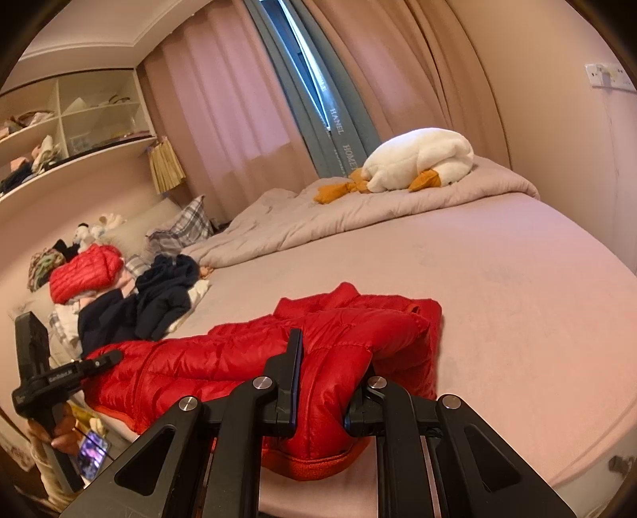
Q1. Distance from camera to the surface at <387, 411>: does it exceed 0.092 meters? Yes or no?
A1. No.

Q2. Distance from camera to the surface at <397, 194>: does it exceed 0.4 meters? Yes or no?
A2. Yes.

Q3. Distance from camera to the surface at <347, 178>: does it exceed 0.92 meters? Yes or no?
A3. Yes.

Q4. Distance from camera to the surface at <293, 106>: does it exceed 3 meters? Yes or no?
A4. No.

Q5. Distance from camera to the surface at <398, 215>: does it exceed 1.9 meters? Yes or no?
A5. No.

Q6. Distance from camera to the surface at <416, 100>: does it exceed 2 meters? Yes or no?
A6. No.

